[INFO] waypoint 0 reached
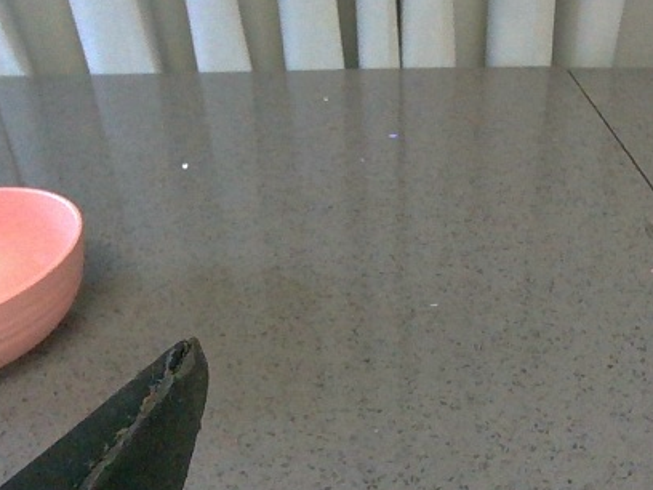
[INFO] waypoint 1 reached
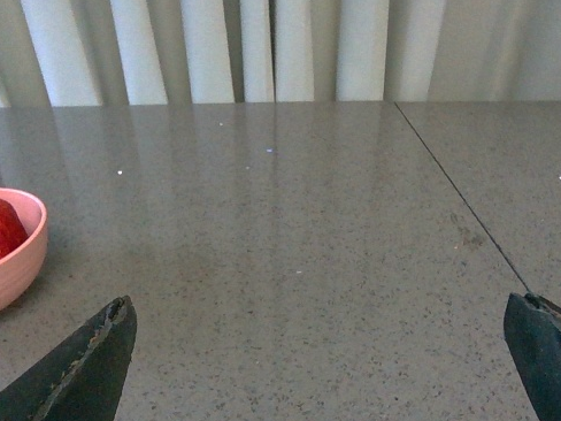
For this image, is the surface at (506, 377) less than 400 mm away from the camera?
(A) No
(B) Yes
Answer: (B) Yes
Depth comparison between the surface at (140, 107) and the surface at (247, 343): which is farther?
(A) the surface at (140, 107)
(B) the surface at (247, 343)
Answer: (A) the surface at (140, 107)
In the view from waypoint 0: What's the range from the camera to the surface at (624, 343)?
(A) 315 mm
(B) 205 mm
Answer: (A) 315 mm
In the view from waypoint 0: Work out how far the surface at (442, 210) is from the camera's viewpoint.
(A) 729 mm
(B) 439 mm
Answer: (B) 439 mm
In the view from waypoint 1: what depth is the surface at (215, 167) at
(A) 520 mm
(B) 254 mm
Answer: (A) 520 mm
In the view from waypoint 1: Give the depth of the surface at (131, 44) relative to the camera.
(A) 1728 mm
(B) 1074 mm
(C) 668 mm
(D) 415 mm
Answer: (C) 668 mm
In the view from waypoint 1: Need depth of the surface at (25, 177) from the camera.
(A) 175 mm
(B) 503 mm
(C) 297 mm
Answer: (B) 503 mm
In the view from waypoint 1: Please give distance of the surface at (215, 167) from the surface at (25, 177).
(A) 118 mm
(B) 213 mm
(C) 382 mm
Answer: (B) 213 mm
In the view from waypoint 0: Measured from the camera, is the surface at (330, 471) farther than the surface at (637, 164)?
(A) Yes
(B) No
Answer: (B) No
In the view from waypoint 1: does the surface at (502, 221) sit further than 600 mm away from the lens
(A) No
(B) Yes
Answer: (A) No
